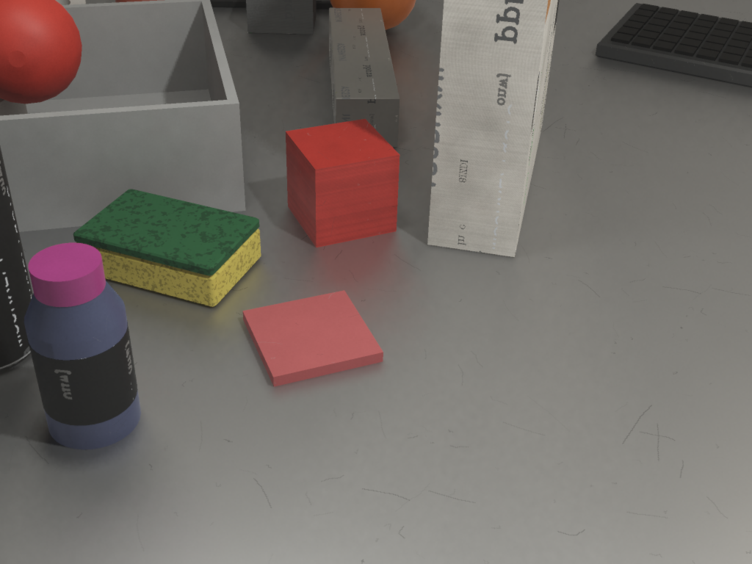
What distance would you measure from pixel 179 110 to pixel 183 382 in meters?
0.180

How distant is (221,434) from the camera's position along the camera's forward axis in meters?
0.447

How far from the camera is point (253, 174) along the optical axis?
2.161ft

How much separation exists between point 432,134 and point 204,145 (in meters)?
0.201

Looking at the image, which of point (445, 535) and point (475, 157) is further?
point (475, 157)

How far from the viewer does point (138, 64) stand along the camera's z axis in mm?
744

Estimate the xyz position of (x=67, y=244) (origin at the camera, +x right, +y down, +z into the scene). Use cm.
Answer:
(-13.5, -1.6, 41.4)

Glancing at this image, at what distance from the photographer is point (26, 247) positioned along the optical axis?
57.5 centimetres

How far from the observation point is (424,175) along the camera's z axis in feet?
2.179

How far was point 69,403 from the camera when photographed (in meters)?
0.420

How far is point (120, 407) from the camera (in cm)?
43.3

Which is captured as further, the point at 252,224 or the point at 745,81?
the point at 745,81

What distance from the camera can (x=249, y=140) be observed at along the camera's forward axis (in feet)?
2.301

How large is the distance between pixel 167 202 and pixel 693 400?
12.51 inches

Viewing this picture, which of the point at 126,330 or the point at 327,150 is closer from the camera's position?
the point at 126,330

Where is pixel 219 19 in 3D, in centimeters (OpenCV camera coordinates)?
(-15.0, -25.2, 91.4)

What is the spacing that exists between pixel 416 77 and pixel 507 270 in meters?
0.296
